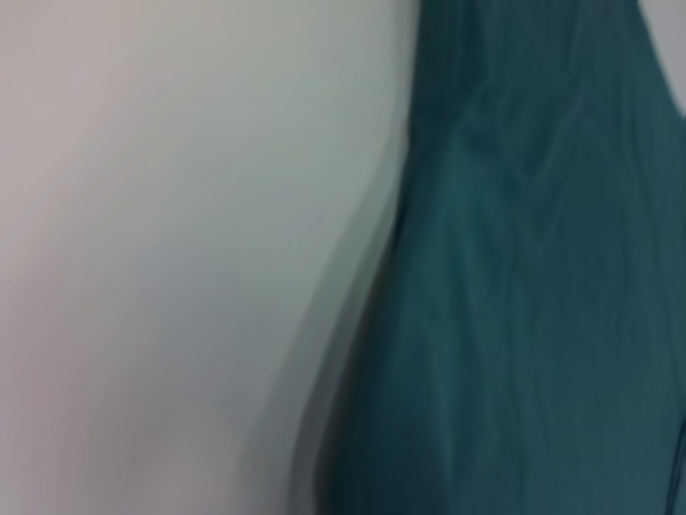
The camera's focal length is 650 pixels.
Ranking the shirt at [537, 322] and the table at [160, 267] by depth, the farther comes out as the shirt.
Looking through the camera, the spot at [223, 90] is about 19.0 centimeters away.
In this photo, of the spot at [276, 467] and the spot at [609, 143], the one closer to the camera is the spot at [276, 467].
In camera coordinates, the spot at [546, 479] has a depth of 30.4 centimeters.
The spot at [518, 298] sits 31.6 centimeters from the camera.
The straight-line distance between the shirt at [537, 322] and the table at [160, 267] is 22.4 centimeters.
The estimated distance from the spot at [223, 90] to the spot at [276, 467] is 10.7 centimeters.
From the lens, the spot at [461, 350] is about 25.8 centimeters away.
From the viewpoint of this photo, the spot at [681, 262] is 60.1 centimeters away.
